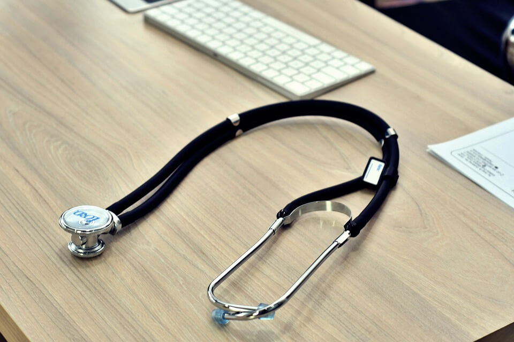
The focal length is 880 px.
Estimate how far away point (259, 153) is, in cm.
87.4
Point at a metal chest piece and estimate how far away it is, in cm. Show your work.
Pixel: (88, 228)
Opposite edges: (68, 243), (115, 215)
Apparent size = sqrt((115 - 68)^2 + (243 - 215)^2) = 55 px
True size ≈ 4.6 cm
Distance from the camera = focal length * true size / apparent size = 880 * 4.6 / 55 = 73.6 cm
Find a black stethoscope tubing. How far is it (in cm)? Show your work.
Pixel: (261, 119)
Opposite edges: (108, 207), (395, 142)
Apparent size = sqrt((395 - 108)^2 + (207 - 142)^2) = 294 px
True size ≈ 28.7 cm
Distance from the camera = focal length * true size / apparent size = 880 * 28.7 / 294 = 85.9 cm
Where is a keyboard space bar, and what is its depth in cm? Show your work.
Pixel: (290, 31)
Opposite edges: (263, 17), (318, 43)
Apparent size = sqrt((318 - 263)^2 + (43 - 17)^2) = 61 px
True size ≈ 7.5 cm
Distance from the camera = focal length * true size / apparent size = 880 * 7.5 / 61 = 108.2 cm
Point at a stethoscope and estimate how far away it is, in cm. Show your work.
Pixel: (305, 204)
Opposite edges: (69, 241), (399, 156)
Apparent size = sqrt((399 - 69)^2 + (241 - 156)^2) = 341 px
True size ≈ 31.2 cm
Distance from the camera = focal length * true size / apparent size = 880 * 31.2 / 341 = 80.5 cm
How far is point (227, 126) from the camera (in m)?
0.882
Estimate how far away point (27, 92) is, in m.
0.923
